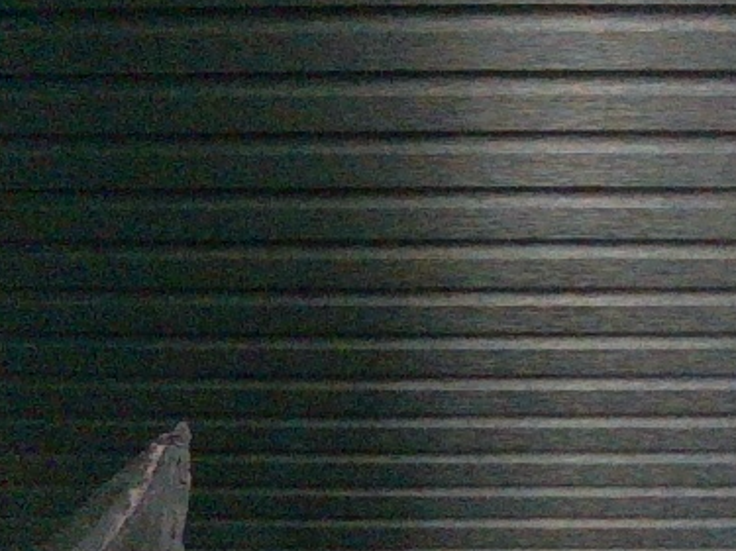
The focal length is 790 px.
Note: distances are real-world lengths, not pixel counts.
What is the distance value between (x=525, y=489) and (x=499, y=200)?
0.156m

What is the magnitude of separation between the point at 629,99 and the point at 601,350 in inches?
4.47

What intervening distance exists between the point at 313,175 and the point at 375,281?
0.174ft

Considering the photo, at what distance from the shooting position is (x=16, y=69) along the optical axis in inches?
11.50

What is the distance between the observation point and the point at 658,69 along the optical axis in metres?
0.275

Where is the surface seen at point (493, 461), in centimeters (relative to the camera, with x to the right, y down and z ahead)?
(6.0, 8.9, 37.3)

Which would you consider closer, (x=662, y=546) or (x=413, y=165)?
(x=413, y=165)

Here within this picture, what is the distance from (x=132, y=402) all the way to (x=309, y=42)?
18.5 centimetres

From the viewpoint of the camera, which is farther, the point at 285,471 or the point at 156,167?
the point at 285,471

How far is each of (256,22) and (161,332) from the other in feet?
0.463

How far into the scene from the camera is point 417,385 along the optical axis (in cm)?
35.4

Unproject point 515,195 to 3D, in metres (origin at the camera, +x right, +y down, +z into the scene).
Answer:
(0.058, -0.031, 0.304)

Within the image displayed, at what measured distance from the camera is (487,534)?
0.397 meters

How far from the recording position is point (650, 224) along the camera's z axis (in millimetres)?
305

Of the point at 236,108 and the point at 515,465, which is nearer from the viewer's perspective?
the point at 236,108

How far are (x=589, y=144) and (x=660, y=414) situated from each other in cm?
13.9

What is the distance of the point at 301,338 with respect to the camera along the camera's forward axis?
34.4 cm

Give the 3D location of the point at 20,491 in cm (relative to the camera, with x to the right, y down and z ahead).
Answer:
(-16.7, 10.5, 39.6)

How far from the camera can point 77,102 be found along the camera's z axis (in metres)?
0.296

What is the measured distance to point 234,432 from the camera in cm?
37.2

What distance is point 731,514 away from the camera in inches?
14.91
